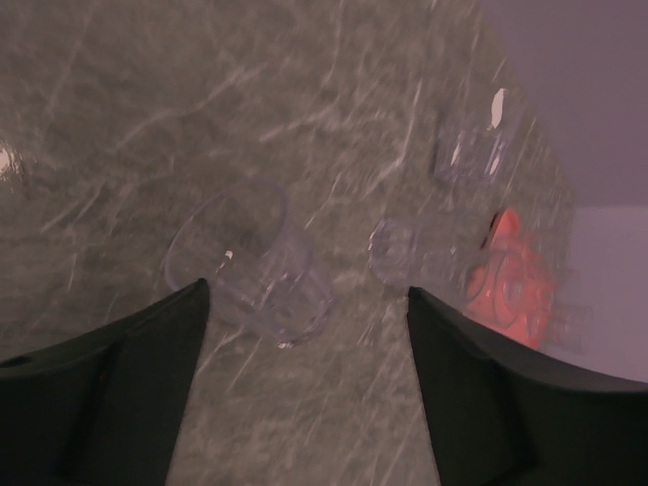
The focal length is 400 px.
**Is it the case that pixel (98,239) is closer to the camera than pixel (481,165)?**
Yes

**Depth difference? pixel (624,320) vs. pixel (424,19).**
Around 35.3 cm

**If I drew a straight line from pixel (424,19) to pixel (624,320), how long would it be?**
Around 71.8 cm

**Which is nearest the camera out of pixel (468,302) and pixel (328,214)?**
Pixel (328,214)

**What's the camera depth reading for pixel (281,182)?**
Around 30.8 cm

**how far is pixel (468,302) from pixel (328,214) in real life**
Around 29.2 cm

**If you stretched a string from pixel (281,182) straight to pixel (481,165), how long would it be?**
Around 23.6 cm

